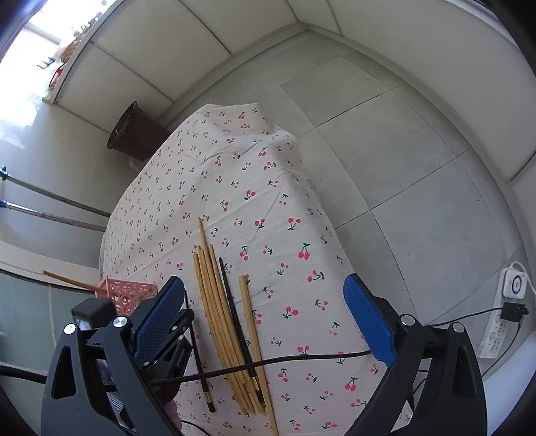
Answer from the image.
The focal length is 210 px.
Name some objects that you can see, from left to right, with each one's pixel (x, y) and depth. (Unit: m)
- pink plastic basket: [126, 295]; 0.256 m
- brown trash bin: [136, 134]; 0.746 m
- wooden chopstick: [201, 273]; 0.268 m
- wooden chopstick: [239, 332]; 0.221 m
- wooden chopstick: [247, 308]; 0.222 m

